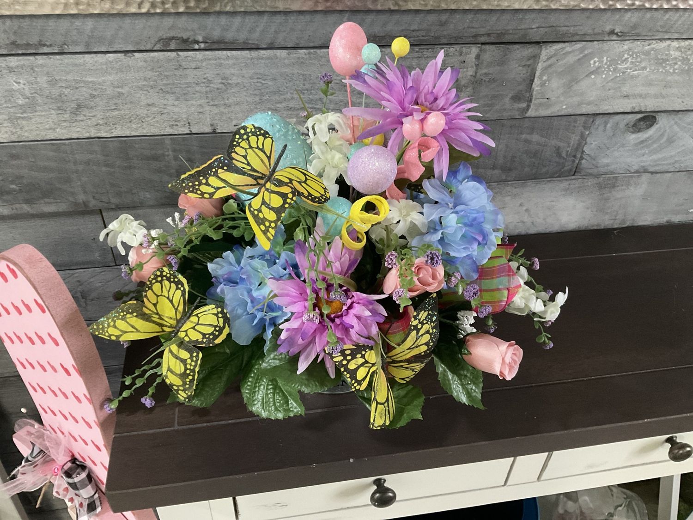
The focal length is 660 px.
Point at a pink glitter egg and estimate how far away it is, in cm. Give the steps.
Location: (372, 169)
Edge pixels: (353, 186), (391, 152)
Size in the image = √((391 - 353)² + (186 - 152)²) = 51 px
Actual size ≈ 5.0 cm
Depth = focal length × actual size / size in the image = 660 × 5.0 / 51 = 64.7 cm
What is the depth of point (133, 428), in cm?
85.5
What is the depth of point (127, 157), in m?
1.01
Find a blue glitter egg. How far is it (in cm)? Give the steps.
Location: (283, 138)
Edge pixels: (258, 112), (307, 167)
Size in the image = √((307 - 258)² + (167 - 112)²) = 74 px
Actual size ≈ 8.4 cm
Depth = focal length × actual size / size in the image = 660 × 8.4 / 74 = 74.9 cm
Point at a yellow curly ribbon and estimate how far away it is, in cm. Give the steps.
Location: (363, 220)
Edge pixels: (344, 245), (380, 197)
Size in the image = √((380 - 344)² + (245 - 197)²) = 60 px
Actual size ≈ 6.0 cm
Depth = focal length × actual size / size in the image = 660 × 6.0 / 60 = 66.0 cm
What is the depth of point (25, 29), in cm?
88.6
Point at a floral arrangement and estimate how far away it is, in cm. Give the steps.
Location: (333, 254)
Edge pixels: (98, 334), (489, 192)
Size in the image = √((489 - 98)² + (334 - 192)²) = 416 px
Actual size ≈ 45.8 cm
Depth = focal length × actual size / size in the image = 660 × 45.8 / 416 = 72.7 cm
